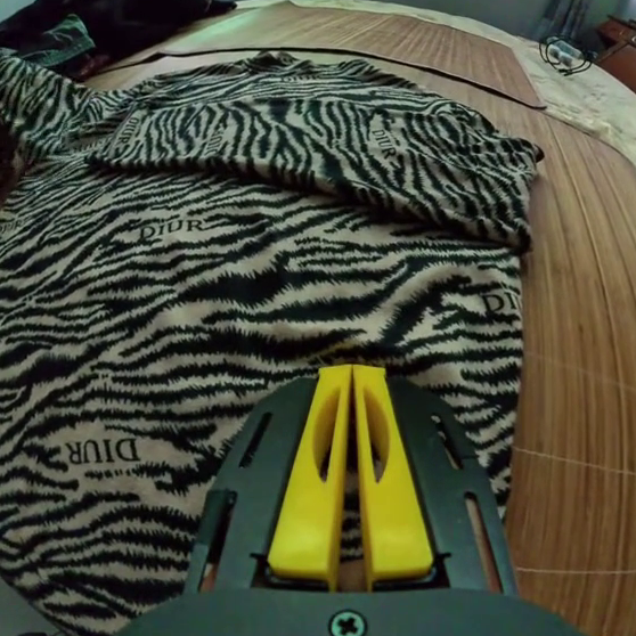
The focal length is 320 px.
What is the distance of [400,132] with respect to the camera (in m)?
0.308

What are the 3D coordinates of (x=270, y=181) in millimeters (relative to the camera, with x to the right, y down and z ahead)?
(-41, -116, 264)

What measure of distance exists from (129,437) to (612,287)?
40.5 centimetres

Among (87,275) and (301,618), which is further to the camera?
(87,275)

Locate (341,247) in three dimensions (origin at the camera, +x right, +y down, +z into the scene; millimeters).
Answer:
(16, -50, 225)

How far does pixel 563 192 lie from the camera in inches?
11.62

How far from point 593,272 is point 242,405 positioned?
12.58 inches

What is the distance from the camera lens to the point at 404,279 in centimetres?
21.1

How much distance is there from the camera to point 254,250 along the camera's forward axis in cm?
22.4

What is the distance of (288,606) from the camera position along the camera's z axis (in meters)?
0.039

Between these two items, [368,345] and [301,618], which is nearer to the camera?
[301,618]

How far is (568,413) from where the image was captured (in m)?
0.166

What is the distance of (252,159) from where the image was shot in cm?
26.5

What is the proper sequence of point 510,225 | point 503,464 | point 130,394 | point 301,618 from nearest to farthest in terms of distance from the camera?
point 301,618
point 503,464
point 130,394
point 510,225

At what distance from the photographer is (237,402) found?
168 millimetres

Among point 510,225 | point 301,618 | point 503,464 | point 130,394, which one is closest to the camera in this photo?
point 301,618

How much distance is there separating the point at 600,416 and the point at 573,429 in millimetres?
30

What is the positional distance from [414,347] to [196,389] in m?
0.130

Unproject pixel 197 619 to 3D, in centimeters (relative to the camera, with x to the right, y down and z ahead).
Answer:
(-2.3, 5.0, 3.7)

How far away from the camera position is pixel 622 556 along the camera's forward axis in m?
0.106

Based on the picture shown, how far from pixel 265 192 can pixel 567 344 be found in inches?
10.42

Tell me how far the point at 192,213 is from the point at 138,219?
0.175 ft
